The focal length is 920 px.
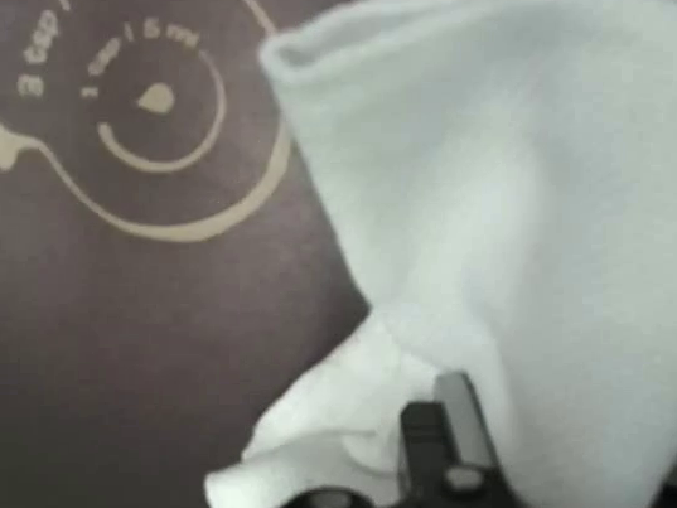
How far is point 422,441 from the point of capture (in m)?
0.14

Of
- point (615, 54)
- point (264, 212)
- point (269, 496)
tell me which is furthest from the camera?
point (264, 212)

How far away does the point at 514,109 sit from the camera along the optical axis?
0.14 metres

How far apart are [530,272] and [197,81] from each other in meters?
0.09

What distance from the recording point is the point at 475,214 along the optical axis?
0.15 metres

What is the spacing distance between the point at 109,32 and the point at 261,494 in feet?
0.34

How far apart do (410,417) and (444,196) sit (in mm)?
37

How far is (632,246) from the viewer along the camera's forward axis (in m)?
0.13

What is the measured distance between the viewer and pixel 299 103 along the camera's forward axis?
146 millimetres

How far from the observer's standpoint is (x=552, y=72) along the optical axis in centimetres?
13.8

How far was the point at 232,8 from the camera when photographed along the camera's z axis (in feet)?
0.64

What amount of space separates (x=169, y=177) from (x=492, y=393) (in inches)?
3.61

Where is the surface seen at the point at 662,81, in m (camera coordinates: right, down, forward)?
(0.045, -0.024, 0.132)

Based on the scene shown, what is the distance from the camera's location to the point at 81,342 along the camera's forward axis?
0.688ft

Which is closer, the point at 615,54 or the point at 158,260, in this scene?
the point at 615,54

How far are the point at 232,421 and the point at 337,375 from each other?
0.137 ft

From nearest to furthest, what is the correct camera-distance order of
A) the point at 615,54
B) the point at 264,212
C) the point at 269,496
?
the point at 615,54, the point at 269,496, the point at 264,212

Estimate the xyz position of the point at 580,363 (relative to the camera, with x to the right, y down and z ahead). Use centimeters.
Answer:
(3.5, 1.6, 13.5)

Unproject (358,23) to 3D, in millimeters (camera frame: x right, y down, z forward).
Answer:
(3, -35, 146)

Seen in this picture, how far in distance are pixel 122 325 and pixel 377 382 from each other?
2.70 inches

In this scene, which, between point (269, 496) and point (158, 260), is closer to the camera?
point (269, 496)

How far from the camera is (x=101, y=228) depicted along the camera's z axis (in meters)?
0.20

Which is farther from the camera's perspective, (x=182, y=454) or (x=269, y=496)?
(x=182, y=454)
